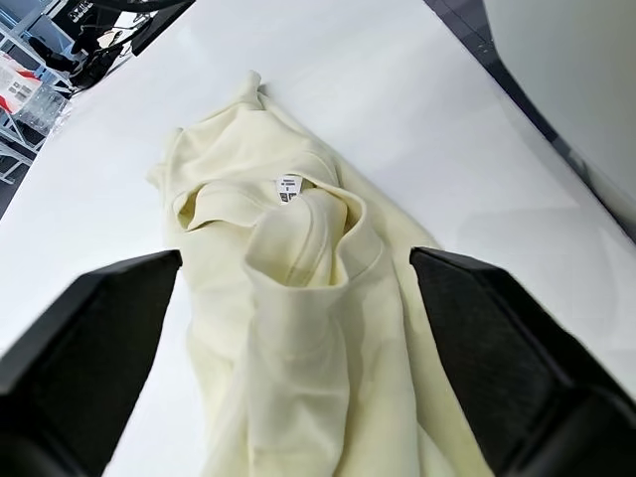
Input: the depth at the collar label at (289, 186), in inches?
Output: 7.4
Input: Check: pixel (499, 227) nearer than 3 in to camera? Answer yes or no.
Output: No
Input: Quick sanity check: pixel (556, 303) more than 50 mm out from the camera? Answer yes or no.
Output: Yes
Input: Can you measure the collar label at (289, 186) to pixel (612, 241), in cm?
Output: 15.1
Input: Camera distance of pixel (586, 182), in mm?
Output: 121
